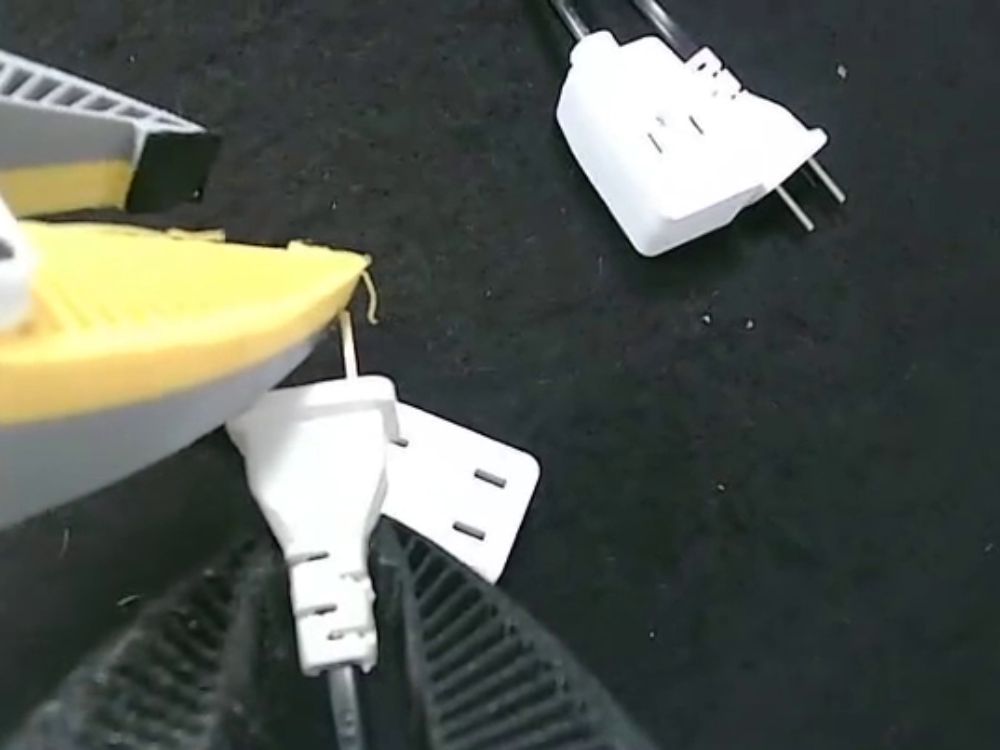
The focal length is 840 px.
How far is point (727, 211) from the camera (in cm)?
19.7
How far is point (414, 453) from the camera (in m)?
0.167
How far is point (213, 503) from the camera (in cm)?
18.6
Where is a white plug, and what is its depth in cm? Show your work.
Location: (675, 144)
Opposite edges: (572, 152), (794, 116)
Size in pixels = √((794 - 572)² + (152 - 116)²) = 225 px
Actual size ≈ 5.1 cm
Depth = focal length × actual size / size in pixels = 840 × 5.1 / 225 = 19.0 cm
